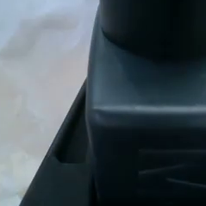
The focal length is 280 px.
The bottle located at (x=175, y=98) has a depth from the camera of 0.05 meters.
Measured from the camera, the spot at (x=0, y=83) is 0.14 meters away.
The spot at (x=185, y=57) appears at a camera distance of 0.06 meters.
Along the camera's viewing axis, the spot at (x=128, y=184) is 0.06 meters out.
